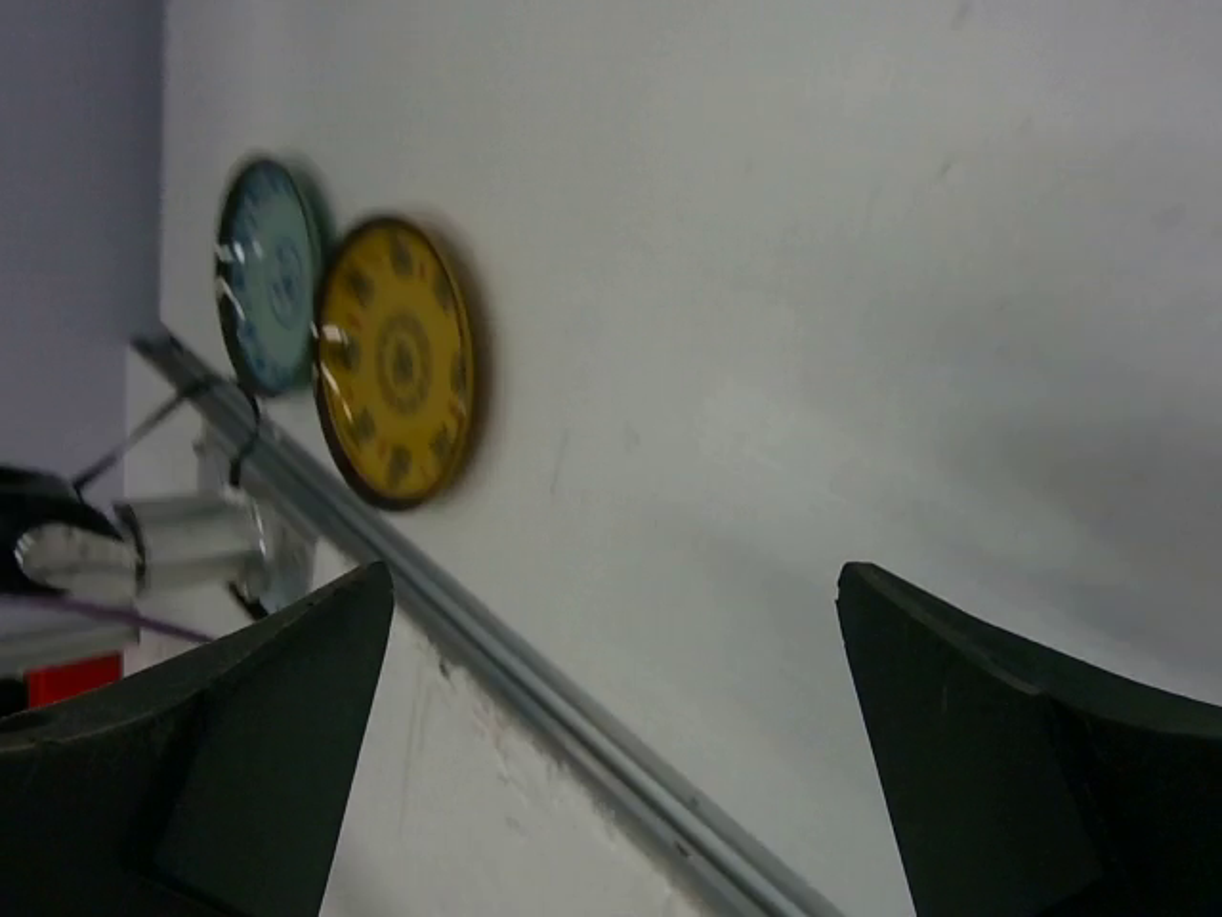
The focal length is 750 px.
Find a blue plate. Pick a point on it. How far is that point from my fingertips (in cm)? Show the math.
Where the fingertips would meet: pixel (610, 581), depth ~ 14.9 cm
Blue plate: pixel (270, 234), depth ~ 47.6 cm
Forward = object depth - fingertip depth = 47.6 - 14.9 = 32.7 cm
Right of the fingertips ~ -22.1 cm
Down from the fingertips ~ -17.0 cm
Straight-line distance = sqrt(forward**2 + right**2 + down**2) = sqrt(32.7**2 + (-22.1)**2 + (-17.0)**2) = 43.0 cm
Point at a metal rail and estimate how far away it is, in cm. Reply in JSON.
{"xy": [722, 864], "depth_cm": 27.9}
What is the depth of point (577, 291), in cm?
30.2
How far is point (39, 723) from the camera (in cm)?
7.3
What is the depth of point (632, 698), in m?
0.30
